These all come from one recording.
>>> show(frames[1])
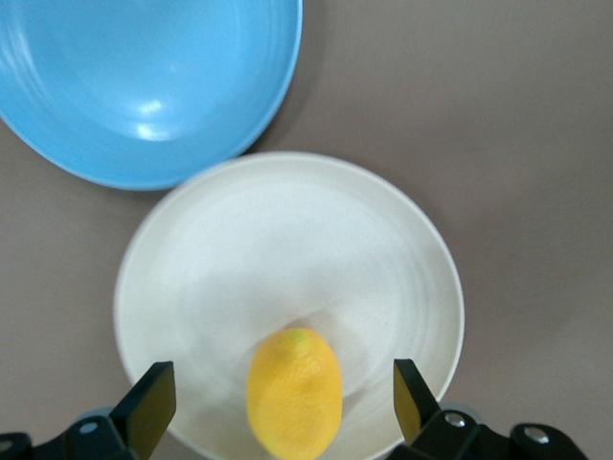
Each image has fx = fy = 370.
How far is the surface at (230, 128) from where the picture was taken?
The depth is 9.1 inches.
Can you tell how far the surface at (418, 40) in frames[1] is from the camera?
I'd estimate 9.2 inches.
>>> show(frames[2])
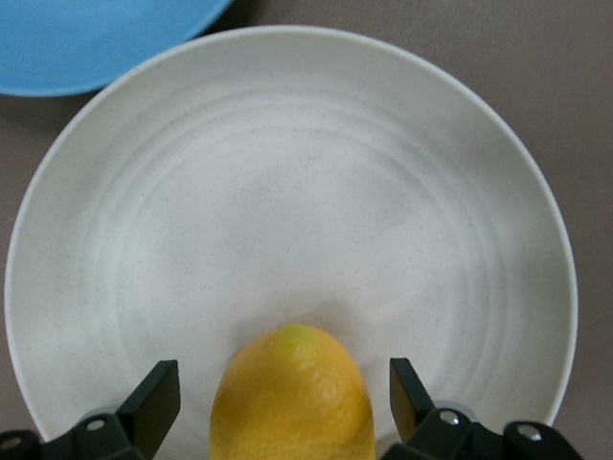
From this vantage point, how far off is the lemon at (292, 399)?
The depth is 4.9 inches.
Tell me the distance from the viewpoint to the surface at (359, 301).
Maybe 6.7 inches.
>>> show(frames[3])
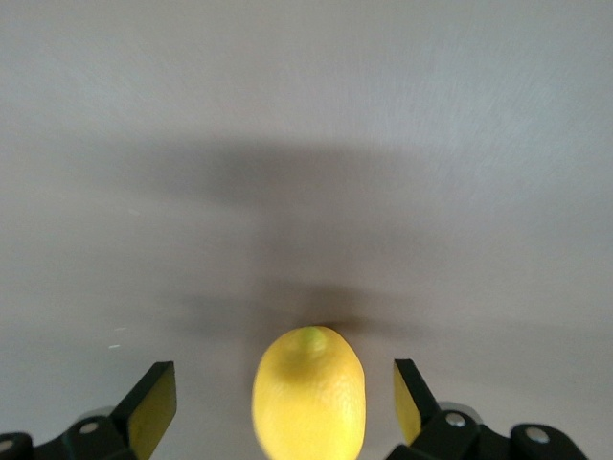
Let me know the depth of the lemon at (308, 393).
Its depth is about 7.1 inches.
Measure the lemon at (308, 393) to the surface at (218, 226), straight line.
Close to 4.2 inches.
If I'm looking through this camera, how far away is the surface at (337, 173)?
I'd say 8.0 inches.
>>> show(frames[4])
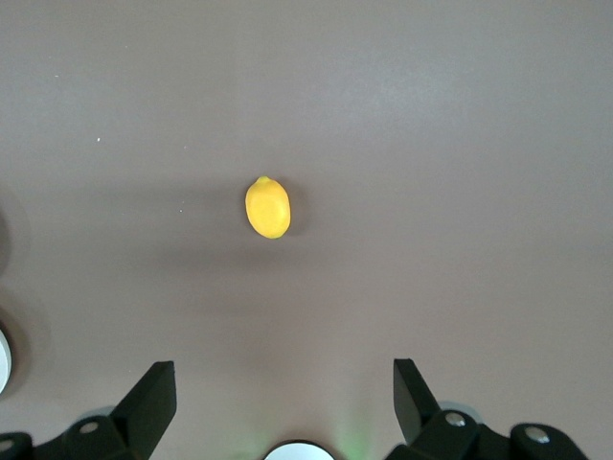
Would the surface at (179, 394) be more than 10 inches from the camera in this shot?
yes
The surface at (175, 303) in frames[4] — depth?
24.3 inches, roughly.
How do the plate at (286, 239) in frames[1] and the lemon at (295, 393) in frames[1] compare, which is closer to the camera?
Pretty sure it's the lemon.
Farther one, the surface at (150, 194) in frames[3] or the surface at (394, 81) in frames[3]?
The surface at (150, 194) in frames[3] is further away.
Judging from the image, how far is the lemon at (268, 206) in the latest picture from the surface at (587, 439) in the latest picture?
roughly 27.2 inches
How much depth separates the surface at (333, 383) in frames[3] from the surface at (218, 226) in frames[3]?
Just about 1.6 inches.
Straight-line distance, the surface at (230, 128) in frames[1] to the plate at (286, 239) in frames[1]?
I'd say 3.2 inches.
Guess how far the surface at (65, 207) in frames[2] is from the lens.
The surface at (65, 207) in frames[2] sits about 5.9 inches away.
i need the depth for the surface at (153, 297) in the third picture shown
9.5 inches, roughly.
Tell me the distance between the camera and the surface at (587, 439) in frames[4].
25.5 inches or so.
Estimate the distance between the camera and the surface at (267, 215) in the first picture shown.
9.9 inches, roughly.
